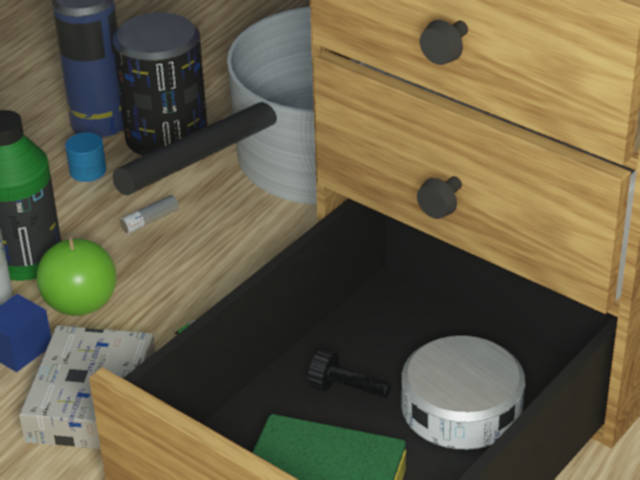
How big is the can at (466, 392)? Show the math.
Actual size ≈ 8.3 cm
Edges: (402, 392), (523, 392)
Apparent size = 523 − 402 = 121 px
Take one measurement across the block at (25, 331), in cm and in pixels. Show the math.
Actual size ≈ 5.0 cm
Edges: (25, 298), (25, 365)
Apparent size = 365 − 298 = 67 px
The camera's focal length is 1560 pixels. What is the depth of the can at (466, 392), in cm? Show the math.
Distance = focal length × actual size / apparent size = 1560 × 8.3 / 121 = 107.0 cm
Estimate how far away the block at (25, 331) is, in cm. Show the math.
Distance = focal length × actual size / apparent size = 1560 × 5.0 / 67 = 116.4 cm
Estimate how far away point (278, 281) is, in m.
1.105
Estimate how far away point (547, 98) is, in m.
0.938
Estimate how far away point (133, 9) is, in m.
1.568
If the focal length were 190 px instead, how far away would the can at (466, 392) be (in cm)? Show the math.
Distance = focal length × actual size / apparent size = 190 × 8.3 / 121 = 13.0 cm
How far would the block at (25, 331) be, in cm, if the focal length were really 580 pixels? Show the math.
Distance = focal length × actual size / apparent size = 580 × 5.0 / 67 = 43.3 cm
